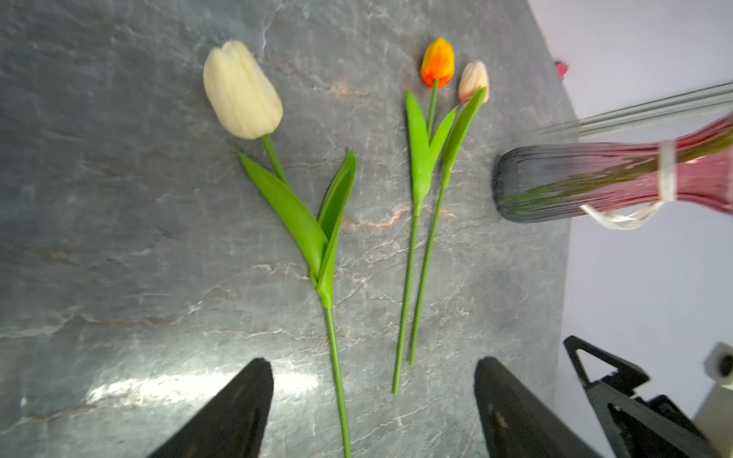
Input: My fingers vs the orange tulip @ (439, 61): how far apart, left to right? Use a full sentence.
Output: The side-to-side move that centers the gripper on the orange tulip @ (439, 61) is 68 millimeters to the right.
Input: Which way should you move, and how far in each direction, so you point directly at the cream tulip @ (474, 78)? Use a full sentence.
Output: Pointing the fingers straight at the cream tulip @ (474, 78) calls for a shift of 120 millimeters to the right and 96 millimeters up.
Input: What vertical jog, in the end effector's frame, puts the fingertips in line with the orange tulip @ (439, 61)? Use a full sentence.
Output: Seen from the wrist camera, the orange tulip @ (439, 61) sits off the gripper axis vertically, at 109 millimeters up.
Input: How far is the yellow tulip @ (240, 91) displaced vertically from the end effector's aim, in the end effector frame? Use a full sentence.
Output: The up/down move of the end effector in its own frame that lines it up with the yellow tulip @ (240, 91) is 86 millimeters up.
Input: In the left-right direction, how far is the yellow tulip @ (240, 91) from the fingers? Use a full sentence.
Output: To be in line with the yellow tulip @ (240, 91), the fingertips should slide 68 millimeters to the left.
